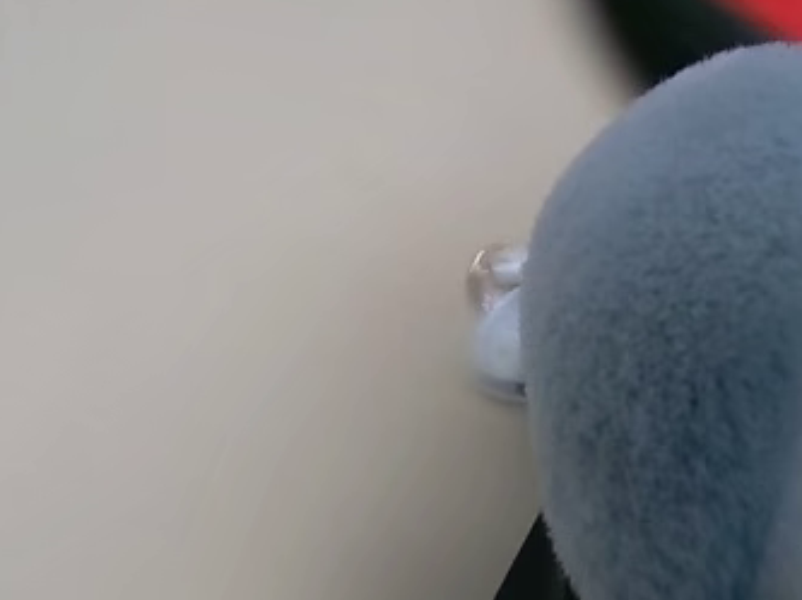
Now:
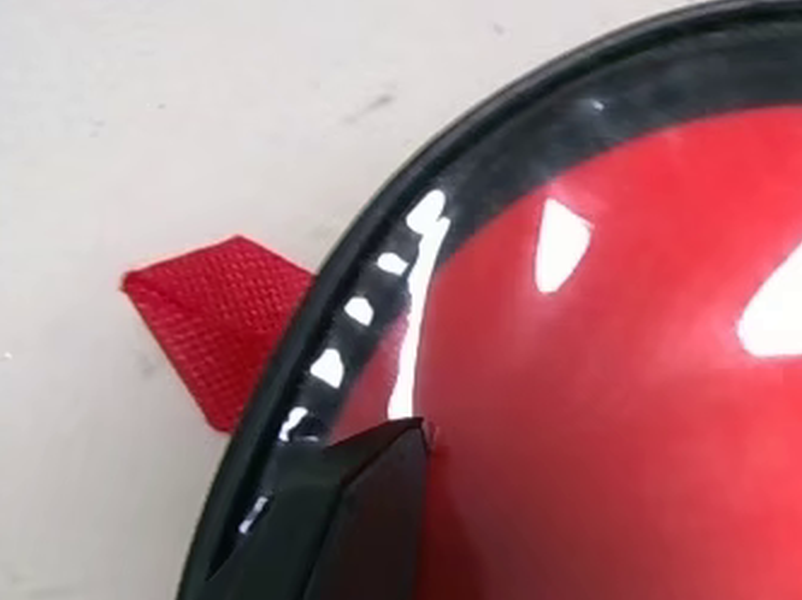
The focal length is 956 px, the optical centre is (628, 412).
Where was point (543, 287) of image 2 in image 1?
out of view
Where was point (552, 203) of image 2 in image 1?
out of view
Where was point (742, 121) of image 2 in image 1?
out of view
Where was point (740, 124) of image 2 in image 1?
out of view
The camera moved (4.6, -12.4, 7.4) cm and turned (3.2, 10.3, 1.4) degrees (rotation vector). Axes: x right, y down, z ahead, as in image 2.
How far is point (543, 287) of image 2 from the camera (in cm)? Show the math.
Same point in image 1: out of view, so can't triangulate
Depth by eye: about 12.7 cm
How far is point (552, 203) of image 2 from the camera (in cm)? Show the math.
Same point in image 1: out of view, so can't triangulate
Depth by eye: about 13.0 cm
